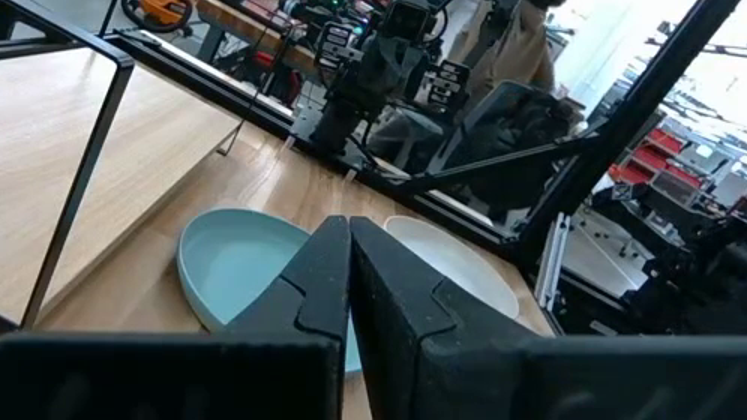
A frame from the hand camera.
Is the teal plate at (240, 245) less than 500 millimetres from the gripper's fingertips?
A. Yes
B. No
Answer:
A.
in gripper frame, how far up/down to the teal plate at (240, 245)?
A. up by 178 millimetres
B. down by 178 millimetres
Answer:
B.
